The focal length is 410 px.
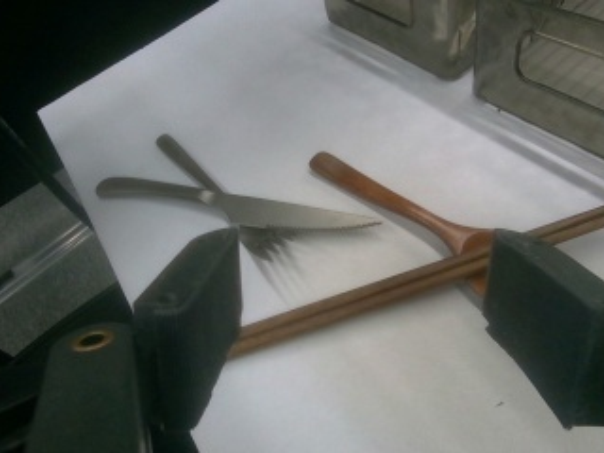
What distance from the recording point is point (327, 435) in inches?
7.42

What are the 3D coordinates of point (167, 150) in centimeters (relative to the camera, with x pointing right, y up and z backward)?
(-10.7, 6.1, -33.5)

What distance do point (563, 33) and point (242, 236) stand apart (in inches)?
8.12

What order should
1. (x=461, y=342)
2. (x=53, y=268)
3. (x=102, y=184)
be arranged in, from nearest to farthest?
(x=461, y=342) < (x=102, y=184) < (x=53, y=268)

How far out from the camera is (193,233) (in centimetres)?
28.1

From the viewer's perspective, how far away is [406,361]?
0.195 meters

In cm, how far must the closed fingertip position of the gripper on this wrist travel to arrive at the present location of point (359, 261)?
12.3

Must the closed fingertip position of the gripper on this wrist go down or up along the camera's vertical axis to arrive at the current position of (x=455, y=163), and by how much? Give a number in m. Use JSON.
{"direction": "up", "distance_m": 0.046}

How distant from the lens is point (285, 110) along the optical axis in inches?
12.76

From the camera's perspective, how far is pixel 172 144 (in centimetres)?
33.6

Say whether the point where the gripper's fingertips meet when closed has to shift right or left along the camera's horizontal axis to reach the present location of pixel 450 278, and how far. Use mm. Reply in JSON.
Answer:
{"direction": "right", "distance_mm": 57}

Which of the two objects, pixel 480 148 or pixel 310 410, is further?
pixel 480 148

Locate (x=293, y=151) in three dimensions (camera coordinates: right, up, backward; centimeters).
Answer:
(-0.6, 5.4, -29.6)

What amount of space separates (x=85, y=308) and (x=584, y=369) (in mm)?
453

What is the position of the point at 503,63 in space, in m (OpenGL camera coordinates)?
(0.118, 0.096, -0.233)

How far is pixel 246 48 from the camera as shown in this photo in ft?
1.273

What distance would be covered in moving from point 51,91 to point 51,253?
1.597 ft

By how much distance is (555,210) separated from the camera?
0.213 m

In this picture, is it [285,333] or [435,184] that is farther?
[435,184]

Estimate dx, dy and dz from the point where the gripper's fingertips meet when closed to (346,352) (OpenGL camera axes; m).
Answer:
(0.007, -0.057, -0.095)

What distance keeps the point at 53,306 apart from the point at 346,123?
1197 millimetres

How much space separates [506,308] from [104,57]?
1311mm

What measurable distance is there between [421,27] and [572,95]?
0.365 ft

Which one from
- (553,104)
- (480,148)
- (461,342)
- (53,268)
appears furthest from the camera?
(53,268)

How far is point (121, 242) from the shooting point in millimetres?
297

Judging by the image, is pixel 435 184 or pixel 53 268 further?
pixel 53 268

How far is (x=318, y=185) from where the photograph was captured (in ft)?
0.893
